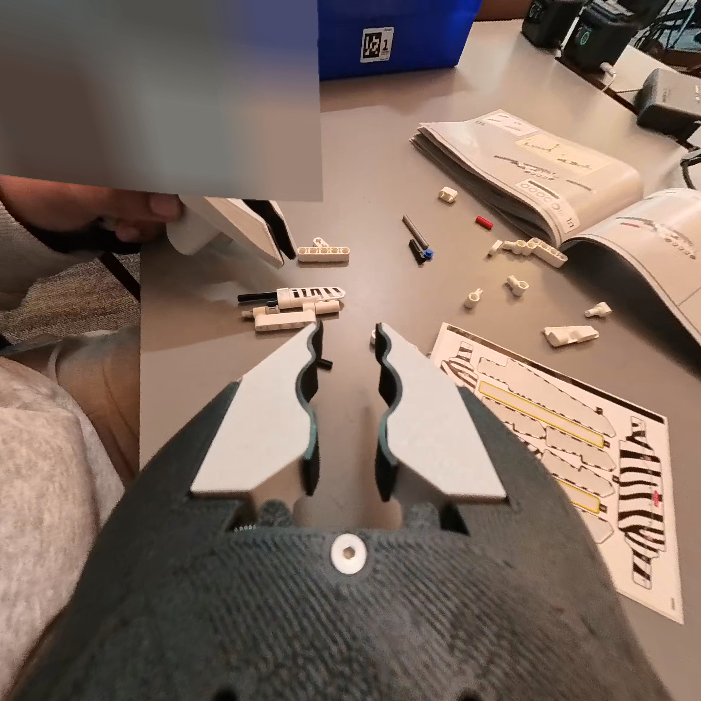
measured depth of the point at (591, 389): 186 millimeters
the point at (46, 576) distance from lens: 126 millimeters
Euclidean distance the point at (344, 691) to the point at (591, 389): 215 millimeters
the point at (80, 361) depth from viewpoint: 245 millimeters
